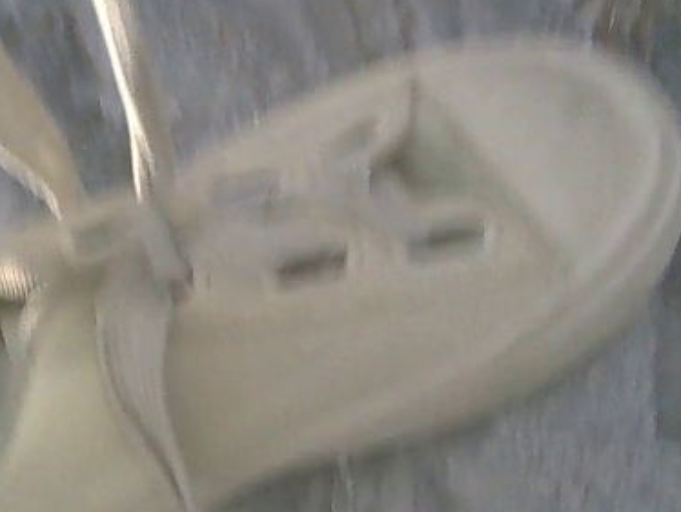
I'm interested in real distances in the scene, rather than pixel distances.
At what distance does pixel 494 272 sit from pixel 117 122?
0.160m

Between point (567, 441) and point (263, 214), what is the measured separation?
0.339 feet

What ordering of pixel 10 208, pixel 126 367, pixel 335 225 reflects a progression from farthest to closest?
pixel 10 208 > pixel 335 225 > pixel 126 367

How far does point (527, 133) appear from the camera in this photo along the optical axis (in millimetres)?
172

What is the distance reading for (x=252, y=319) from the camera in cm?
14.3

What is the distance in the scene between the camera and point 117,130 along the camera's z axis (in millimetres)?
258

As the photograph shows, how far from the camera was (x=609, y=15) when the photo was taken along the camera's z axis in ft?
0.808

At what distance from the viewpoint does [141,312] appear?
133 millimetres

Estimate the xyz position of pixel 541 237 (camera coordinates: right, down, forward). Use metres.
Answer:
(0.044, -0.004, 0.164)

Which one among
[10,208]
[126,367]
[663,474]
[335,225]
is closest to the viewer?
[126,367]

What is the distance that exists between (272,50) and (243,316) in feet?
0.481

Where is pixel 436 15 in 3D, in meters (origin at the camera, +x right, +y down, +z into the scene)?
(0.032, -0.082, 0.257)

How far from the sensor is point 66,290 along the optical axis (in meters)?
0.136

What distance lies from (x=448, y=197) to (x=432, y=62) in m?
0.043

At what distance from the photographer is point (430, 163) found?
170 millimetres

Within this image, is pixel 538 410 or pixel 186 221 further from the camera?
pixel 538 410

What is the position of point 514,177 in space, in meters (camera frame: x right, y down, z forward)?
(0.038, -0.017, 0.167)

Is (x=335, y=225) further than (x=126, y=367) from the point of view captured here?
Yes

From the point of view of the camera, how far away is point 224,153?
18.2 cm

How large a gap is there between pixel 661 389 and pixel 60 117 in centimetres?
22.1

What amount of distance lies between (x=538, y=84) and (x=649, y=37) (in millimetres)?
84

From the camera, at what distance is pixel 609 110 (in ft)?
0.571

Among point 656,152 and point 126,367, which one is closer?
point 126,367
